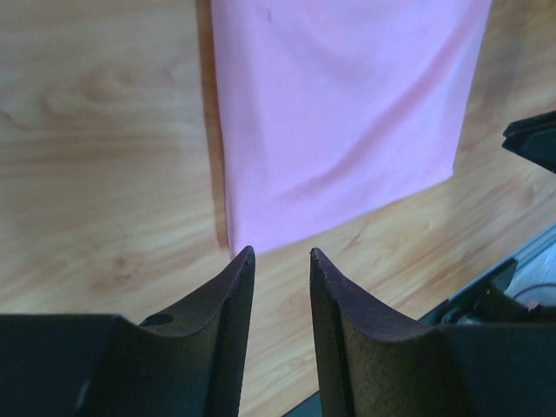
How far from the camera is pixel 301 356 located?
34.9cm

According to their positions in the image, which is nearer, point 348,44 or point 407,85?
point 348,44

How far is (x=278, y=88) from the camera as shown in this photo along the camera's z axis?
18.8 centimetres

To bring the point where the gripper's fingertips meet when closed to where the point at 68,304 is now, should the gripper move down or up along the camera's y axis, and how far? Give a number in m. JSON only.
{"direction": "down", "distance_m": 0.033}

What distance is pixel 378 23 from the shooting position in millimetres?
209

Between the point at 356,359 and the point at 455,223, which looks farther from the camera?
the point at 455,223

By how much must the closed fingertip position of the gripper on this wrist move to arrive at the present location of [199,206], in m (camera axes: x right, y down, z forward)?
(-0.051, -0.023, 0.060)

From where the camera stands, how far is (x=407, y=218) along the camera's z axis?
34.3 centimetres

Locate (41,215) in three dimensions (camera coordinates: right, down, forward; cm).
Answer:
(-11.9, 0.2, 16.4)

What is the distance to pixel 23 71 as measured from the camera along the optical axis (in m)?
0.138

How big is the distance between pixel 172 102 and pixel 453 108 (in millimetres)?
227

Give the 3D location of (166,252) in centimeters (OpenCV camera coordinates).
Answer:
(-7.3, 2.6, 21.1)

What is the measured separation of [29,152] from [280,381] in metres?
0.306

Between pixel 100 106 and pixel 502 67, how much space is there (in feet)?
1.133

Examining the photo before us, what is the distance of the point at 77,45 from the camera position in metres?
0.143

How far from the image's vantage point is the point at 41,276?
0.177 metres

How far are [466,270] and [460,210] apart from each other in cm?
14.1

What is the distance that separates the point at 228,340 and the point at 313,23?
0.172 metres

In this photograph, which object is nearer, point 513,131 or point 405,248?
point 513,131

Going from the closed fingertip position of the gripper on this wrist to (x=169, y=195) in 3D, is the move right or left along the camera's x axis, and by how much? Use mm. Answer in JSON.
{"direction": "left", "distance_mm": 65}

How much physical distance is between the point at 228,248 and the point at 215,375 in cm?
17.3

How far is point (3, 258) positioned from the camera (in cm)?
16.3

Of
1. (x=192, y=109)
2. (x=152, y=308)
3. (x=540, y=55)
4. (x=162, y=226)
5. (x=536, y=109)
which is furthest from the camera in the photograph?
(x=536, y=109)

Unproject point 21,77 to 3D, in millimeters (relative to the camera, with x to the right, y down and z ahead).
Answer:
(-108, -55, 138)

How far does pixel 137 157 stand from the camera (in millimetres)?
177

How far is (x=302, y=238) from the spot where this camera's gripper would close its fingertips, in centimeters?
10.2

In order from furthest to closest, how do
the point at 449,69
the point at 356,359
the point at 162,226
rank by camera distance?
the point at 449,69, the point at 162,226, the point at 356,359
